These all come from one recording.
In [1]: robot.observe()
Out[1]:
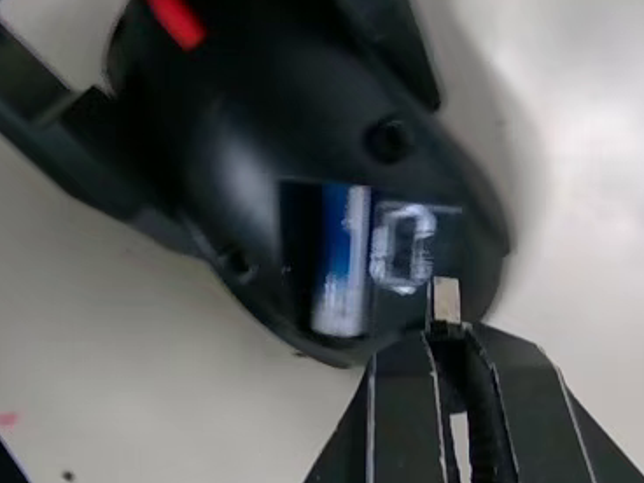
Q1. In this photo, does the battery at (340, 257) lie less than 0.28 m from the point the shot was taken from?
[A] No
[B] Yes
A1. B

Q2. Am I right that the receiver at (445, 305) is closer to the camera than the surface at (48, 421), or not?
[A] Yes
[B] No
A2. A

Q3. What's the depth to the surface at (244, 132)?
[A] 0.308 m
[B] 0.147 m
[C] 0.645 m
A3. B

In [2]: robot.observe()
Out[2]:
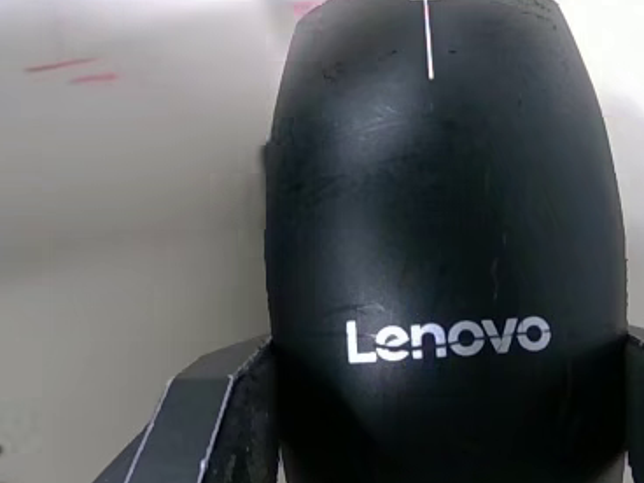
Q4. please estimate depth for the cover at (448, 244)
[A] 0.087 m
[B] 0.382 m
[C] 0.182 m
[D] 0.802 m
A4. A

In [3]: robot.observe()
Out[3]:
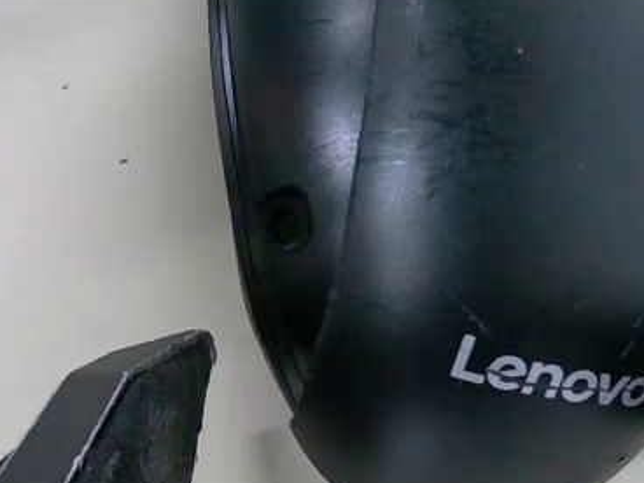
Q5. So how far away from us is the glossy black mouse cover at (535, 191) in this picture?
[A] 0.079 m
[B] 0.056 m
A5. A

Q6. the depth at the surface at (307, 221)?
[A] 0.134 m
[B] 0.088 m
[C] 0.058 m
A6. B

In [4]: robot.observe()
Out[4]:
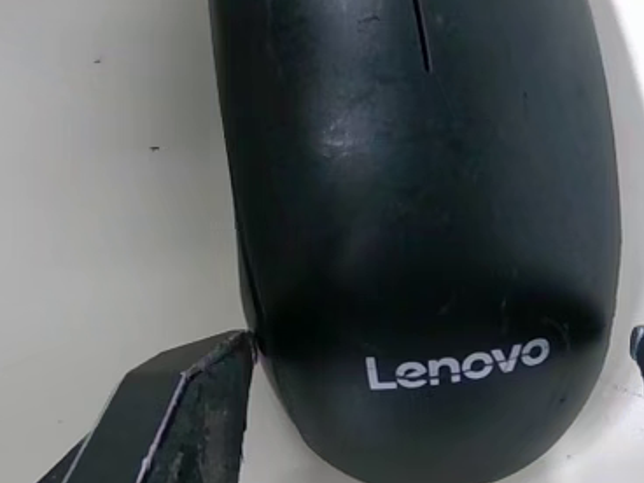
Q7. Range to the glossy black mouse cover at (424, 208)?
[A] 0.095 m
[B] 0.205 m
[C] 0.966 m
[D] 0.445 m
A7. A

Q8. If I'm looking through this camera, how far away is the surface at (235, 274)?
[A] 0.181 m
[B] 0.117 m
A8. B

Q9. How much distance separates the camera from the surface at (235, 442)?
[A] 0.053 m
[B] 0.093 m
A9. B

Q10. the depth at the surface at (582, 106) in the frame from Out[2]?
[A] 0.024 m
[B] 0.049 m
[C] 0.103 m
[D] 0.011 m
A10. C

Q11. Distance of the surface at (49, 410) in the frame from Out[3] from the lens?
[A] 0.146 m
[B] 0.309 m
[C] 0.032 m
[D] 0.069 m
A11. D

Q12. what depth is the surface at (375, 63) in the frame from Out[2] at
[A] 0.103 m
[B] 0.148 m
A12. A

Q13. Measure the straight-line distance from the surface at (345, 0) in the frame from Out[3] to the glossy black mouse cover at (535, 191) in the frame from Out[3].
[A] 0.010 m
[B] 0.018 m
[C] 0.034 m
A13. C

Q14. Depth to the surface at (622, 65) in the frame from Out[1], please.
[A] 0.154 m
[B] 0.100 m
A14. A

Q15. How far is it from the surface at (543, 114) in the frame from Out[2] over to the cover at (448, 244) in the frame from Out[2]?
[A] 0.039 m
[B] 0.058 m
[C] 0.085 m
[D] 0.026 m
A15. D

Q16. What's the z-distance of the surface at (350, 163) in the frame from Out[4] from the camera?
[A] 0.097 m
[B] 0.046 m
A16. A

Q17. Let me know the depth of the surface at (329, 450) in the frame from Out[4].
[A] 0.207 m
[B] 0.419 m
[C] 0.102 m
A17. C

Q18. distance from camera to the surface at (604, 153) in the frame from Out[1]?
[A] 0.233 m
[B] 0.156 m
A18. B

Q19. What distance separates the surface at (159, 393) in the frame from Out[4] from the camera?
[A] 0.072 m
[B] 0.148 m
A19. A

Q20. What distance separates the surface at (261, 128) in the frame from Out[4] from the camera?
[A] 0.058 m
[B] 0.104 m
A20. B

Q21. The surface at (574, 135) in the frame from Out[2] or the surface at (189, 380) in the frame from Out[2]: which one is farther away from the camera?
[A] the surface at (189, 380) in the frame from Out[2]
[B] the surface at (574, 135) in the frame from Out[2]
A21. B

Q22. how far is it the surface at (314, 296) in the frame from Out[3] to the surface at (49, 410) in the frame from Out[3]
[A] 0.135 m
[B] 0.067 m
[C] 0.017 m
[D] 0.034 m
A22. D

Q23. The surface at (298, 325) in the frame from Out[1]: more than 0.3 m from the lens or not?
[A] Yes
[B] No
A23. B

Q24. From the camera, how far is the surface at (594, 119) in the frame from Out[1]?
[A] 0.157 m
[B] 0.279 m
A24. A

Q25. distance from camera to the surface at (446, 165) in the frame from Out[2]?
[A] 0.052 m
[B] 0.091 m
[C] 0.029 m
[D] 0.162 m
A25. B

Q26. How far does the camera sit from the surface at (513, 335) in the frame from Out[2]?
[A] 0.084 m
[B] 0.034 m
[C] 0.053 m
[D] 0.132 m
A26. A

